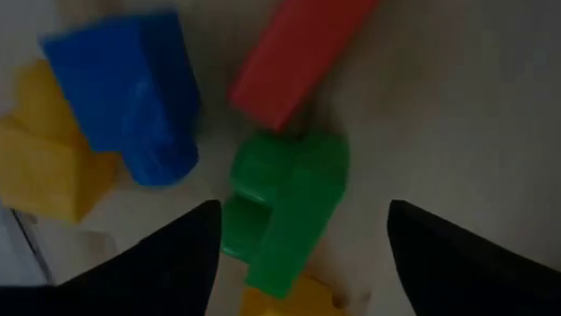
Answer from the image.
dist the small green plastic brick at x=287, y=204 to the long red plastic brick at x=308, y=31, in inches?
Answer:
2.3
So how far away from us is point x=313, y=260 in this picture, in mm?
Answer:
182
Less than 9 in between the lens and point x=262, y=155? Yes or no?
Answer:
Yes.
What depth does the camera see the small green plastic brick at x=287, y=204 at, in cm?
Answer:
12.6
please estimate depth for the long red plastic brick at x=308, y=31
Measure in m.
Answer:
0.113
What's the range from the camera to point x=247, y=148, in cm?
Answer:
13.6
